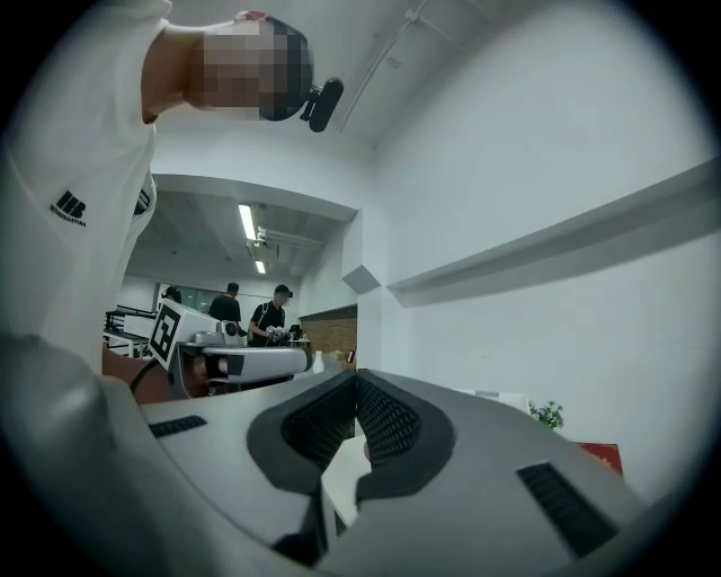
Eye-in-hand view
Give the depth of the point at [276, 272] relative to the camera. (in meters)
That's 5.148 meters.
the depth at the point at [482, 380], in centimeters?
Its depth is about 63.1 centimeters.
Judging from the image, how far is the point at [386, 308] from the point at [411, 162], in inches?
Best guess: 44.5 inches.
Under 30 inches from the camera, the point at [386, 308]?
no
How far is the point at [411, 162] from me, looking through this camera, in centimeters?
The point at [411, 162] sits about 111.5 centimeters away.
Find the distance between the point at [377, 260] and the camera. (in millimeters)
Roughly 1277 millimeters.
